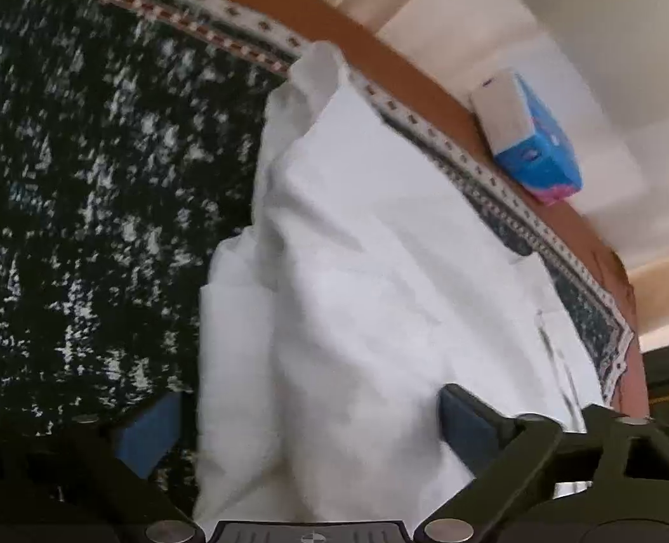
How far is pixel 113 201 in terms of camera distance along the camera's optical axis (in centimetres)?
16.2

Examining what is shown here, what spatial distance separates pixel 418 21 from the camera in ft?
1.174

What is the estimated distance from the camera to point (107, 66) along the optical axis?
0.577 feet

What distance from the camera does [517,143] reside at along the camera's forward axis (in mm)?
412

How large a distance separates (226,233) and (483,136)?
348 millimetres

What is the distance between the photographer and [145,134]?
0.181 metres

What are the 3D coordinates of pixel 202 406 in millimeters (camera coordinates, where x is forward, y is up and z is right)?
(156, -47, -45)

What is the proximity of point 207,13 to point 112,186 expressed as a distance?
0.431 ft

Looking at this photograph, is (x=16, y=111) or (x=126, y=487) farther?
(x=16, y=111)

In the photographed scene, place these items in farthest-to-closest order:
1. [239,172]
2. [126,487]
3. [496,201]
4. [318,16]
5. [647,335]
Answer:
[647,335], [496,201], [318,16], [239,172], [126,487]

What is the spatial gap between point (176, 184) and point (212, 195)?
0.018m

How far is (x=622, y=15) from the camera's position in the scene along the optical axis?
0.329 meters

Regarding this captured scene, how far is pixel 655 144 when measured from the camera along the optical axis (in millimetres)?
488

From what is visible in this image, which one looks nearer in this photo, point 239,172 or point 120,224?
point 120,224

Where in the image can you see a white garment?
(354, 256)

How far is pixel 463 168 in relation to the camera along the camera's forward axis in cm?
38.3

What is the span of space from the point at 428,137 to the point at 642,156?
14.56 inches

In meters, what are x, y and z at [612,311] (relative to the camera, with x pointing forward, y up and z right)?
(0.606, -0.057, 0.407)

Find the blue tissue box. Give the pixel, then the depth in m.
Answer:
[538,148], 0.414 m
